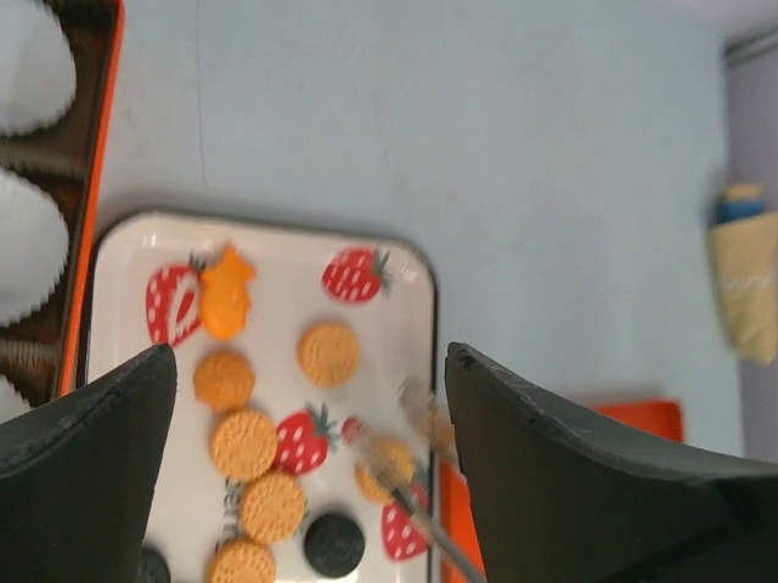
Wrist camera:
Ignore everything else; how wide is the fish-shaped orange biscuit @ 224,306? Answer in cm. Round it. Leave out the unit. 3
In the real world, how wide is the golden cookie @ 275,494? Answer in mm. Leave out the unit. 48
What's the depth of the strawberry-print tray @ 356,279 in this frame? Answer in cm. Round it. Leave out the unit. 41
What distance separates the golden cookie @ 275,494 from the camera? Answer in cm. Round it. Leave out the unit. 36
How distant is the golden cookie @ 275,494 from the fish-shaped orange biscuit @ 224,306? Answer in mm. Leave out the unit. 135
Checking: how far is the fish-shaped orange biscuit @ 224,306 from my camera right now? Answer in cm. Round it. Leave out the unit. 35
